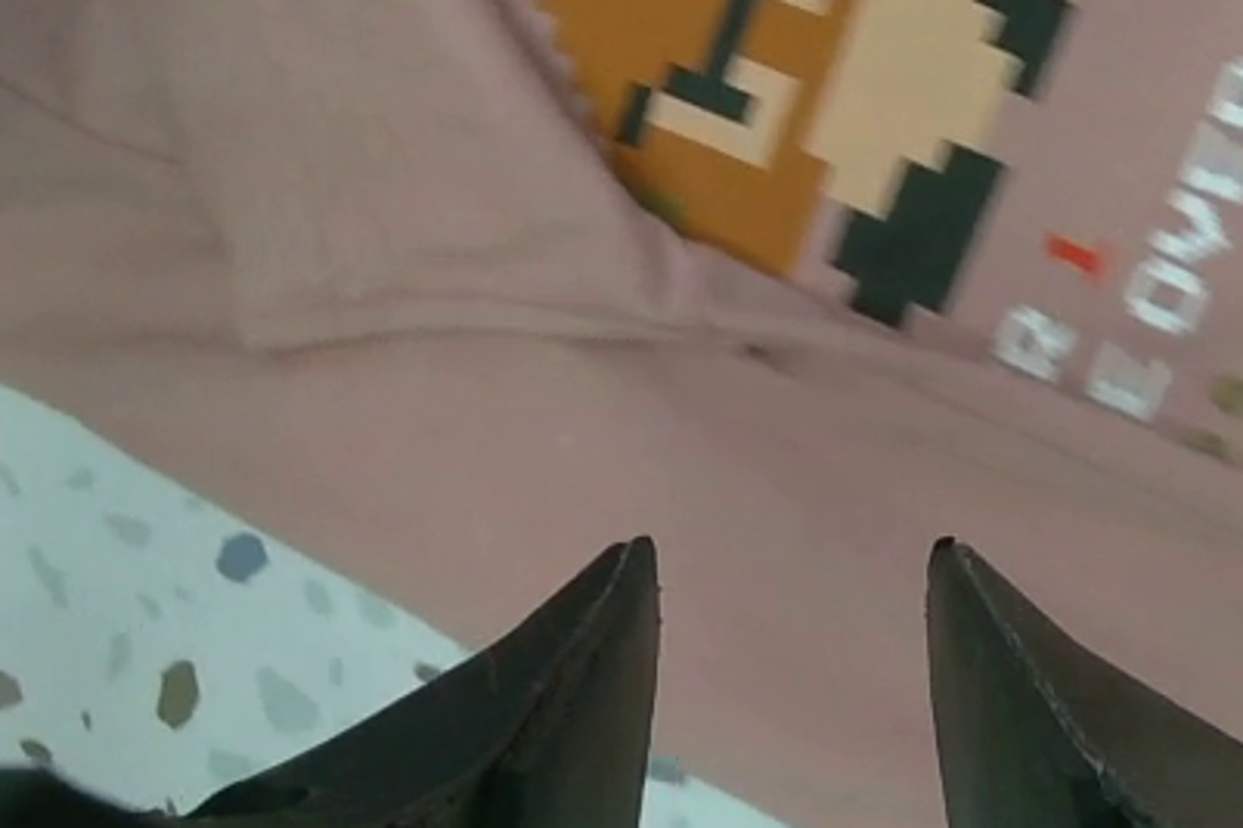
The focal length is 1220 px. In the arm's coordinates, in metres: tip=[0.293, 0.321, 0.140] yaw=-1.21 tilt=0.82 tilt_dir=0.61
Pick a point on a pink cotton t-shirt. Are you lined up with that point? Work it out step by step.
Pink cotton t-shirt: pixel (1142, 131)
Going straight down, the gripper lands at: (933, 463)
Error right in the picture ≈ 0.042 m
Error up in the picture ≈ 0.070 m
Picture right, in the arm's axes = (cos(yaw), sin(yaw)) = (cos(-1.21), sin(-1.21)) = (0.353, -0.936)
Picture up, in the arm's axes = (-sin(yaw), cos(yaw)) = (0.936, 0.353)
Move = error right * picture right + error up * picture up = 0.042 * (0.353, -0.936) + 0.070 * (0.936, 0.353) = (0.080, -0.015) m
Target = tip + move = (0.293, 0.321) + (0.080, -0.015) = (0.373, 0.306) m
Length of the move = sqrt(0.080^2 + (-0.015)^2) = 0.081 m
Lined up (within 0.02 m)? 0.081 >= 0.02, so no
